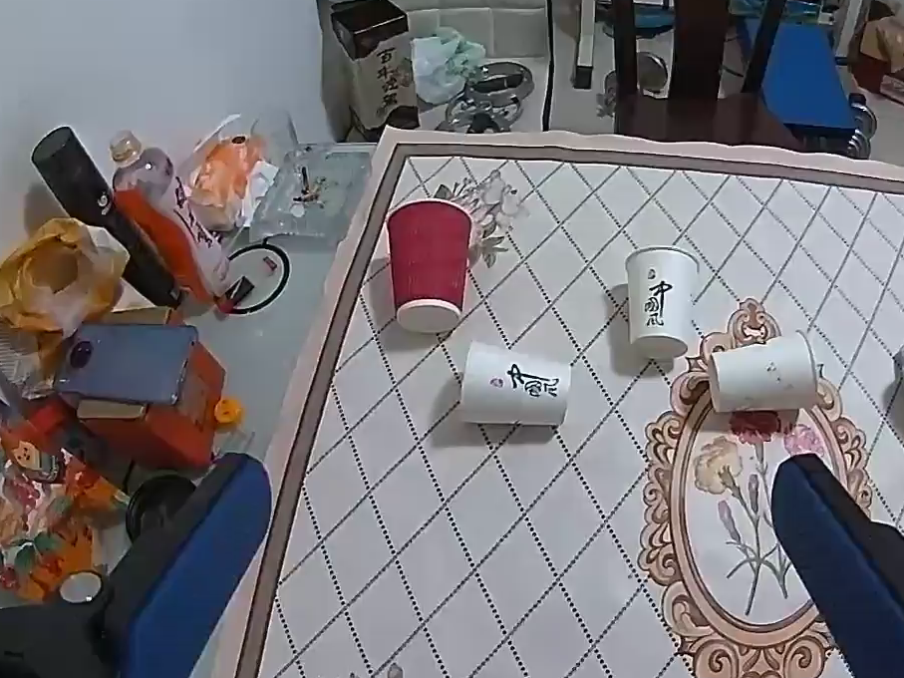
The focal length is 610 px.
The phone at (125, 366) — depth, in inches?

17.5 in.

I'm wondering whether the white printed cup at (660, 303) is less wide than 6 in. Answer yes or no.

Yes.

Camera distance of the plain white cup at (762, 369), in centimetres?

48.7 cm.

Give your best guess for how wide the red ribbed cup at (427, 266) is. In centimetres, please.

7.9 cm.

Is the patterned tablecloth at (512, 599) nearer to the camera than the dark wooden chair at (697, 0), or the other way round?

The patterned tablecloth.

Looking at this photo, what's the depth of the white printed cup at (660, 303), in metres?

0.536 m.

